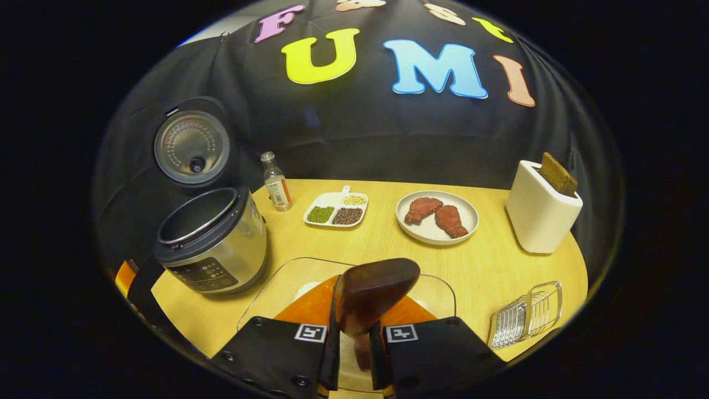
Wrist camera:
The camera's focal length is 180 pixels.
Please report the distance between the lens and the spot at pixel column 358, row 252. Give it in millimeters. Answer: 356 millimeters
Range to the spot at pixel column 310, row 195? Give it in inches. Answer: 23.6 inches
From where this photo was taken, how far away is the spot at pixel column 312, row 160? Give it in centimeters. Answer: 67.7 centimeters
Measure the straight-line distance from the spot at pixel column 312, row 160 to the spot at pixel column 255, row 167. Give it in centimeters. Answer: 29.7 centimeters
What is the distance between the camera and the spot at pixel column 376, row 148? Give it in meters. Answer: 0.607 meters
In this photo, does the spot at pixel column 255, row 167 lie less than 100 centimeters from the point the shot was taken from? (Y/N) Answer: Y
